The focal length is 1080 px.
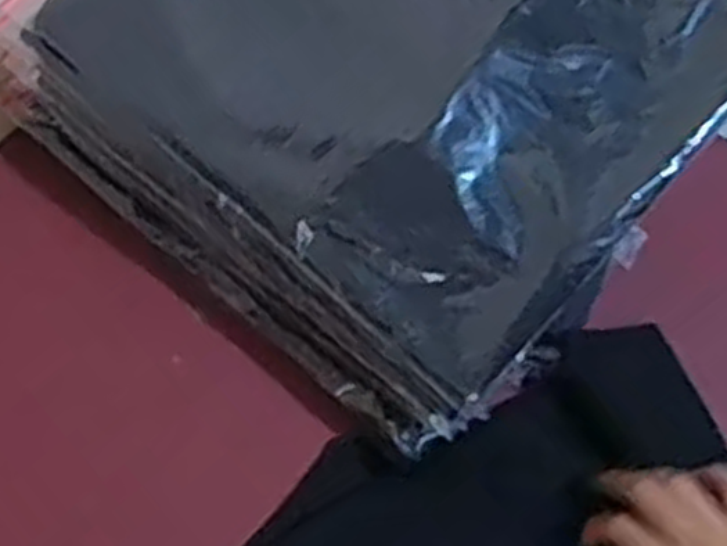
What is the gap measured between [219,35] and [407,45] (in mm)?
108

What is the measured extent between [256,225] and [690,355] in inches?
13.05

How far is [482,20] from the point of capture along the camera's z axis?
2.007 ft

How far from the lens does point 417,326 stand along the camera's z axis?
0.589 metres

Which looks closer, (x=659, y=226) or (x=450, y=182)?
(x=450, y=182)

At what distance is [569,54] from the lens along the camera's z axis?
23.77 inches

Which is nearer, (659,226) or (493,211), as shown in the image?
(493,211)

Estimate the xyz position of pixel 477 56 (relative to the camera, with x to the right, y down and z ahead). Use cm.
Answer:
(6.2, -12.0, 60.6)

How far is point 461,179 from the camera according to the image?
0.591 metres

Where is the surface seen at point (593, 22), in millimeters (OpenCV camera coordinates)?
(124, -137, 604)

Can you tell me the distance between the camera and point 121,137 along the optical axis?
641 mm

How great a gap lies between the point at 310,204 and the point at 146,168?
0.120 metres

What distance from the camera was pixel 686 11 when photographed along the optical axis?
608 millimetres

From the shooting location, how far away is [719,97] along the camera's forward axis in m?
0.593

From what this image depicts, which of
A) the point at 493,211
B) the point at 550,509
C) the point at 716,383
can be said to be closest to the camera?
the point at 493,211

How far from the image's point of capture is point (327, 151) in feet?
1.970

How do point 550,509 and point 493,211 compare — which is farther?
point 550,509

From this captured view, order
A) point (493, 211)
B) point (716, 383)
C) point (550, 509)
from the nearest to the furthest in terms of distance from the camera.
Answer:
point (493, 211), point (550, 509), point (716, 383)

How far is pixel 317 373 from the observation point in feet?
2.167

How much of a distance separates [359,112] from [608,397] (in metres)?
0.240

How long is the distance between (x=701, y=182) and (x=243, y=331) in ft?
1.096

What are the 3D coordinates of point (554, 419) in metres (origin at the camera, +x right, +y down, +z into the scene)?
(0.115, 0.089, 0.688)

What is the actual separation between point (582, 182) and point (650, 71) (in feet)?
0.234
